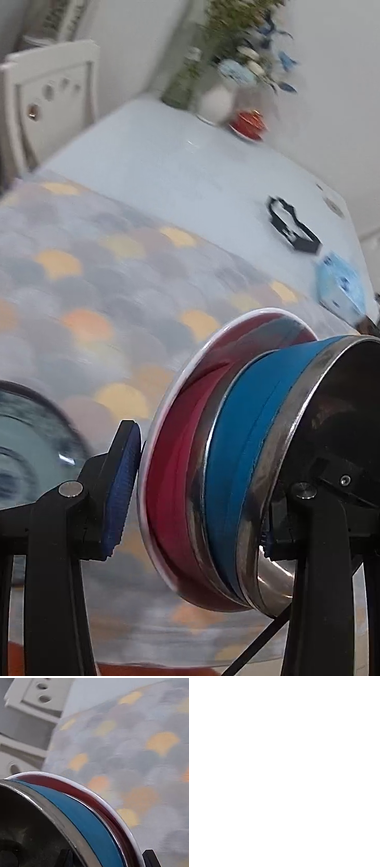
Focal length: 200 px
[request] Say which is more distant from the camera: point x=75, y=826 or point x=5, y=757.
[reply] point x=5, y=757
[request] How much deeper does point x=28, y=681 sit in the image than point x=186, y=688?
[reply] 35.0 cm
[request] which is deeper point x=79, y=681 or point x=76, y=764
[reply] point x=79, y=681
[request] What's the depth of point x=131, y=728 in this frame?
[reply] 37.3 cm
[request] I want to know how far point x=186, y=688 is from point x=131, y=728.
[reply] 13.8 cm
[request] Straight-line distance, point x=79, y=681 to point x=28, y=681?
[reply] 20.0 cm
